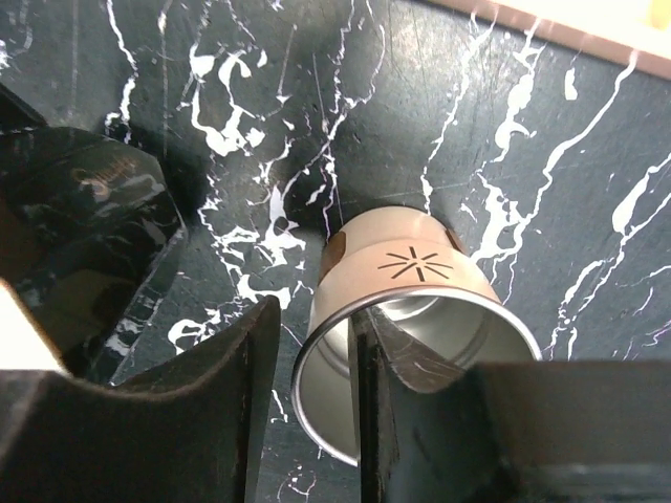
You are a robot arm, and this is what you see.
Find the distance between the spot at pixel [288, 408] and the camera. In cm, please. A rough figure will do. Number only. 25
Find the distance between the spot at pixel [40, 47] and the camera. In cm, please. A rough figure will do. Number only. 16
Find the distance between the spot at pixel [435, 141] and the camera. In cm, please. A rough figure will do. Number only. 17
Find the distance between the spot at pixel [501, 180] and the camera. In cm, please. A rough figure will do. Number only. 18
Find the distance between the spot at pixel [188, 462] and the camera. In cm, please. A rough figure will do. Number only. 6
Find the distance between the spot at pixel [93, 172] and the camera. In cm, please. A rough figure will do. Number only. 13
